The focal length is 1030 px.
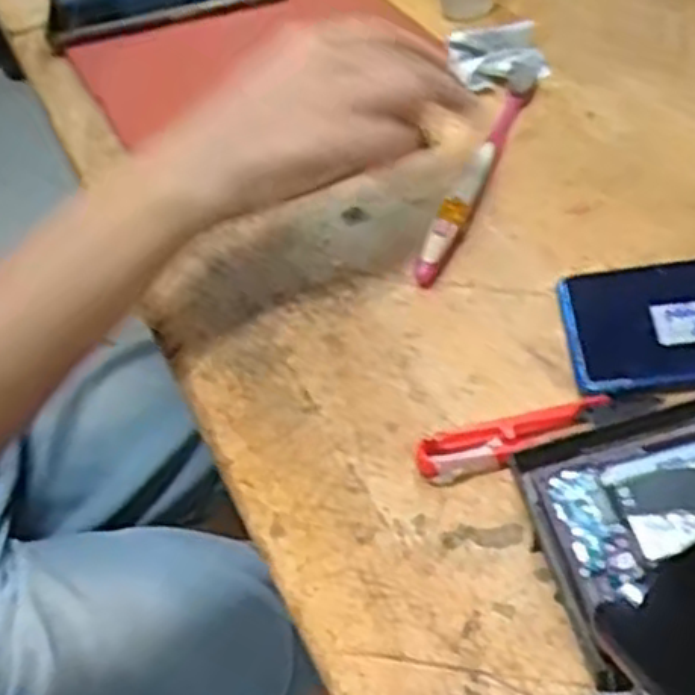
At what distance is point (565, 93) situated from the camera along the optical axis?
1.874ft

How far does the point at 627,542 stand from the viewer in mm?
353

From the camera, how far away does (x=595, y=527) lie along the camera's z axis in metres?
0.356

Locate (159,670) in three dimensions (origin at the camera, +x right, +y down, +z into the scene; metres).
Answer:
(-0.109, 0.191, 0.629)

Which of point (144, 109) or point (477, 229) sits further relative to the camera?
point (144, 109)

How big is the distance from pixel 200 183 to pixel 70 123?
0.780 feet

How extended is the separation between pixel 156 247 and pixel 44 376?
0.225 feet

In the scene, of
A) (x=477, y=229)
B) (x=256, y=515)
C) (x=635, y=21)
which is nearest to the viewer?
(x=256, y=515)

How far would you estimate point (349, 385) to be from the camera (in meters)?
0.449

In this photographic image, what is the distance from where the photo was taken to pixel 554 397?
0.421 m

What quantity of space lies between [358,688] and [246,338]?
0.186m

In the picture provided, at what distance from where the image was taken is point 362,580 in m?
0.380

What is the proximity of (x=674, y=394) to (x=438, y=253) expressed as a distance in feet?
0.442

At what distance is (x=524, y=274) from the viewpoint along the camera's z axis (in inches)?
18.92

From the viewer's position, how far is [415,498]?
15.74 inches

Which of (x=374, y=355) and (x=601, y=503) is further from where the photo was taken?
(x=374, y=355)

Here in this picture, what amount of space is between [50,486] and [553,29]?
0.450 meters

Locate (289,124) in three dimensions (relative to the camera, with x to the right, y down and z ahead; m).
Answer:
(-0.023, -0.092, 0.436)

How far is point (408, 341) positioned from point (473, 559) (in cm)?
11.7

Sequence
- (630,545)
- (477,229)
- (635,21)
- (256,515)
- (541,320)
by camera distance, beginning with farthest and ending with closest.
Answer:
(635,21), (477,229), (541,320), (256,515), (630,545)

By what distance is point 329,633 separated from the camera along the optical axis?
366mm

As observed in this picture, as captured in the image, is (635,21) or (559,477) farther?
(635,21)

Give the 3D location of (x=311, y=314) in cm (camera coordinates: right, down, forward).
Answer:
(-1.6, -1.5, 48.4)
